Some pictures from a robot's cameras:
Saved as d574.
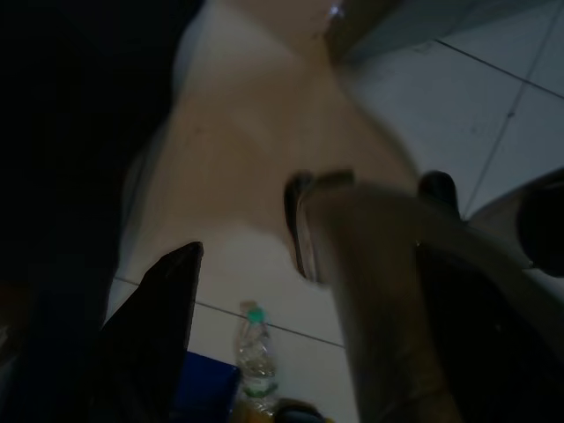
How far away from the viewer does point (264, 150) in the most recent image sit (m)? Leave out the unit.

0.591

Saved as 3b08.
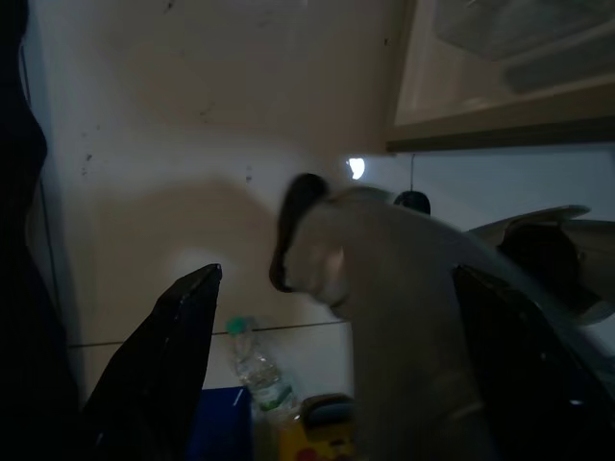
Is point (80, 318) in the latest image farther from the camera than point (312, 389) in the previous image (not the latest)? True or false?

False.

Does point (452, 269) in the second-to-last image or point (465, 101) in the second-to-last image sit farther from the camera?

point (465, 101) in the second-to-last image

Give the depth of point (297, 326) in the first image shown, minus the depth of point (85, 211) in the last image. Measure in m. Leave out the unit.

0.091

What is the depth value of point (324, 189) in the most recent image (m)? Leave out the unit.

0.598

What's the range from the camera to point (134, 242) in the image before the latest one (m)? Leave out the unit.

0.596

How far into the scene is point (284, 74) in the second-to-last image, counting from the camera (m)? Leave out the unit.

0.572

